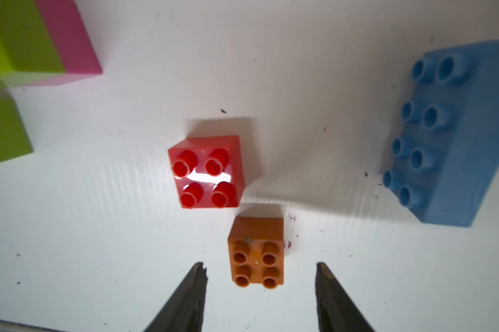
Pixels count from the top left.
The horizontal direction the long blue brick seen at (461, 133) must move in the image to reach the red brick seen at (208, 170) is left.
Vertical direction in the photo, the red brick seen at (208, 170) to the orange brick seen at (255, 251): down.
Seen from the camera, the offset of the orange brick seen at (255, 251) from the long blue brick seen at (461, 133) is 2.9 in left, 2.2 in down and 1.5 in forward.
